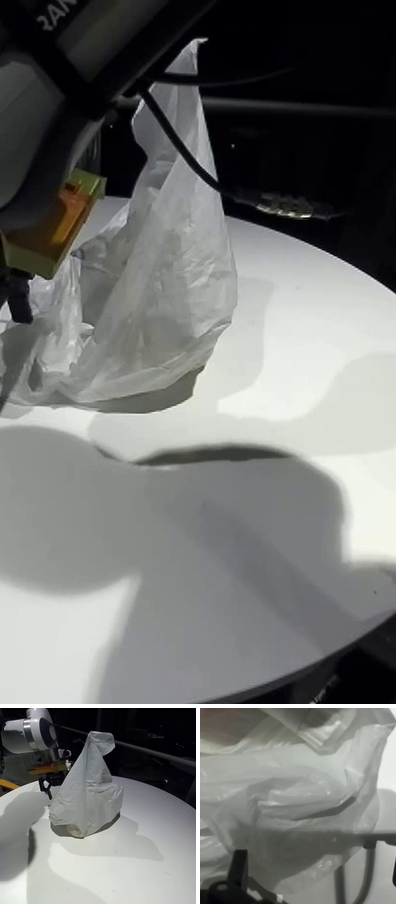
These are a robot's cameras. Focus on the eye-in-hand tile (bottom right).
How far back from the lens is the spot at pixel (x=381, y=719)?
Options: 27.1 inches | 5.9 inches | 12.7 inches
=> 5.9 inches
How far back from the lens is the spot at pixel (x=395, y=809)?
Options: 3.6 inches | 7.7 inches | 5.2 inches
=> 7.7 inches
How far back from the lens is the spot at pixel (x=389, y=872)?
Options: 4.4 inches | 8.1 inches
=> 8.1 inches
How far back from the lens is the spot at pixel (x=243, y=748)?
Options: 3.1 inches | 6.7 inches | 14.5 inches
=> 6.7 inches
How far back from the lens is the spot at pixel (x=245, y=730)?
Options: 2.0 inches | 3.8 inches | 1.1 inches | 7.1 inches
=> 7.1 inches
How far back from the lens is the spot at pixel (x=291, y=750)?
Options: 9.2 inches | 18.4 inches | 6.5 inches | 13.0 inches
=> 6.5 inches
